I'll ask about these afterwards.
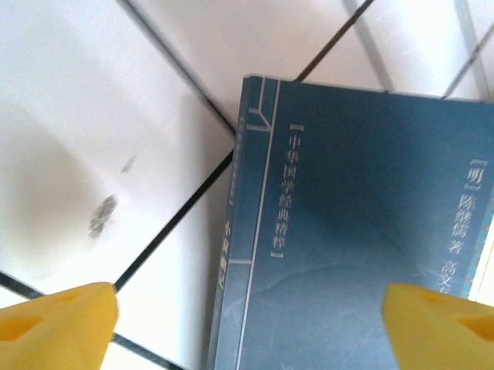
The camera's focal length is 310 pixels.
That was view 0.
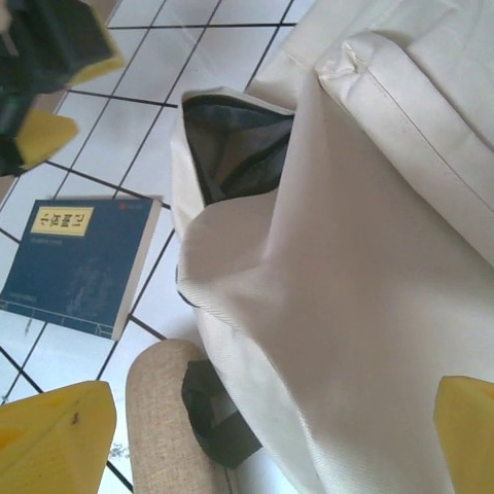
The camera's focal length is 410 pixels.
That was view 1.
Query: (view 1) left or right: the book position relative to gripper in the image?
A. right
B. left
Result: B
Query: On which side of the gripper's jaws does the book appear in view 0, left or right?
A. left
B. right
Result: B
